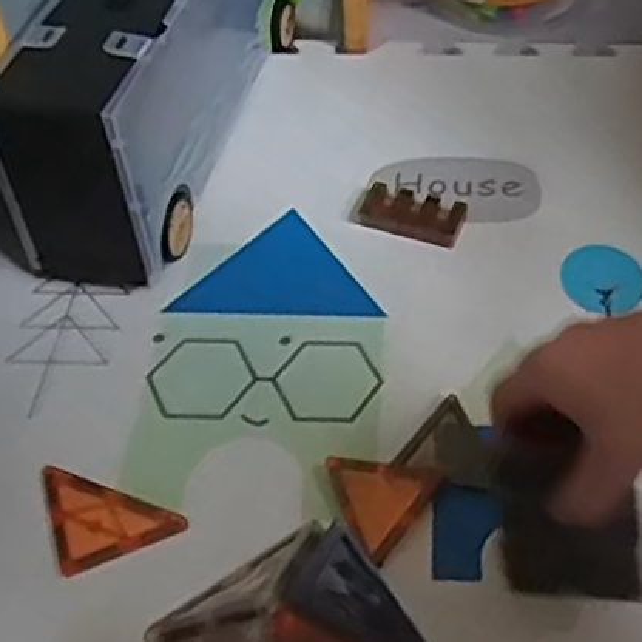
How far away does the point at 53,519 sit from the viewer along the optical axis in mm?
555

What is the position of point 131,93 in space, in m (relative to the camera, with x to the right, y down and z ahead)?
(-0.113, -0.138, 0.552)

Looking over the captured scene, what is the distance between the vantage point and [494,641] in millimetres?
488

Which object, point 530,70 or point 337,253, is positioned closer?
point 337,253

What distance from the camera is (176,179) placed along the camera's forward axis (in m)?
0.65

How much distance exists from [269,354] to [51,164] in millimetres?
183

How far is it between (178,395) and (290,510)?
11.2 cm

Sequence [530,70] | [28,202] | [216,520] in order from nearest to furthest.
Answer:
[216,520], [28,202], [530,70]

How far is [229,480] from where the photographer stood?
0.56 metres

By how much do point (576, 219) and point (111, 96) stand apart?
0.35 meters

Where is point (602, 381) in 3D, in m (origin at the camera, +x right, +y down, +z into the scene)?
(0.123, 0.026, 0.393)

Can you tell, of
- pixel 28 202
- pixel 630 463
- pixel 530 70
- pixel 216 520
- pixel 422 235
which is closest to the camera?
pixel 630 463

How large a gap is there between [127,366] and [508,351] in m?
0.25

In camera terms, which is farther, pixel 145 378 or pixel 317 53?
pixel 317 53

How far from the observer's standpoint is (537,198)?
68.8cm

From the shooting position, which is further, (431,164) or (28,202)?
(431,164)

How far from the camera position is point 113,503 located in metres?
0.56

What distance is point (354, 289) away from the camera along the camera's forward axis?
647 millimetres

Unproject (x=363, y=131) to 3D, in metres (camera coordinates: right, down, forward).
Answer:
(0.035, -0.154, 0.730)

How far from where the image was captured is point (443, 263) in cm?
65.6

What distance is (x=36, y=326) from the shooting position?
0.65 m

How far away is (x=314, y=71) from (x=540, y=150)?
0.729 feet

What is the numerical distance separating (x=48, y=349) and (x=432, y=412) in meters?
0.26
